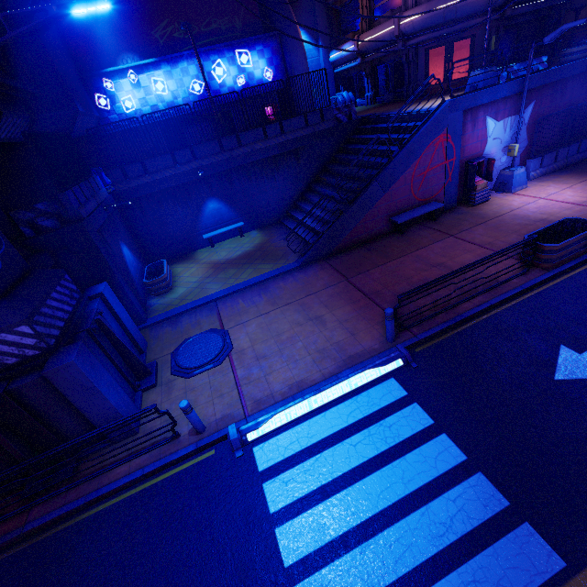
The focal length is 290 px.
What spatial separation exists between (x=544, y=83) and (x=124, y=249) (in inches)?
801

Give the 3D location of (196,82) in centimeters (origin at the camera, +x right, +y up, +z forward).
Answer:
(-627, 1370, 1902)

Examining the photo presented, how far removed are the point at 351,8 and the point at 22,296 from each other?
3032 cm

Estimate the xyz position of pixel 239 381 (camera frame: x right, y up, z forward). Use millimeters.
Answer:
(-1502, -2453, 8219)

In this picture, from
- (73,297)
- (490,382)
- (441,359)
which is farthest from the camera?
(73,297)

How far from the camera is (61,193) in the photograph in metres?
9.60

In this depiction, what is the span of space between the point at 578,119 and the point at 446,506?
766 inches

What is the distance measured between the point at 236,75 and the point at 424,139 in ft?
47.0

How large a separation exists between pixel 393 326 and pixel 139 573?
7267 millimetres

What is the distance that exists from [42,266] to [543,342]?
14.0 metres

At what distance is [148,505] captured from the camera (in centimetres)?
617

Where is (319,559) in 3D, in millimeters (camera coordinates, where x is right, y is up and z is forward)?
(431, -4379, 4840)

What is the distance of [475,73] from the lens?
13266 mm

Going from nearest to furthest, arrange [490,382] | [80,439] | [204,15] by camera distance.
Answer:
[80,439] → [490,382] → [204,15]

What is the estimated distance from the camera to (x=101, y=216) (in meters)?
11.5

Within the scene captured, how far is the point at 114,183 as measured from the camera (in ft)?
47.8

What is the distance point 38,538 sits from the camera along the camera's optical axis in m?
6.12

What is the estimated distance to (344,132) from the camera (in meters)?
17.4

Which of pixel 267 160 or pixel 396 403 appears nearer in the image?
pixel 396 403

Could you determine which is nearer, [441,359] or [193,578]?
[193,578]

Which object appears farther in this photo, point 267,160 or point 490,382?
point 267,160

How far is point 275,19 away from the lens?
63.4 ft

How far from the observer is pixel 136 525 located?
19.4 feet
